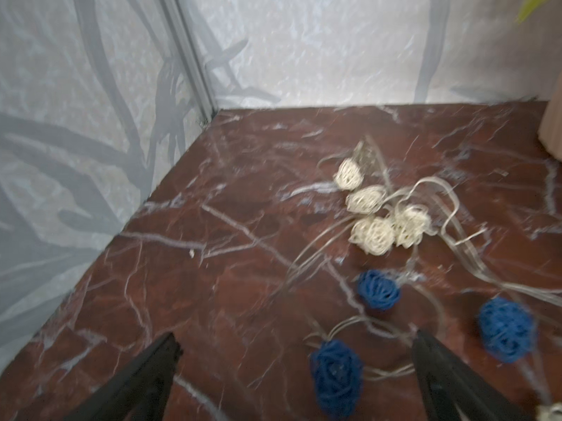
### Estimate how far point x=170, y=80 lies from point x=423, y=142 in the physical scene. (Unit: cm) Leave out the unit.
39.9

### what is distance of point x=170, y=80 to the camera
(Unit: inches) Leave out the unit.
15.8

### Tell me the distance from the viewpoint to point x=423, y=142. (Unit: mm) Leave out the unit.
289

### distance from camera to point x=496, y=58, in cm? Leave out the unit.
32.7

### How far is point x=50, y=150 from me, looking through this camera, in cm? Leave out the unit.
25.8

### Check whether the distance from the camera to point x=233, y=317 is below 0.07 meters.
nope

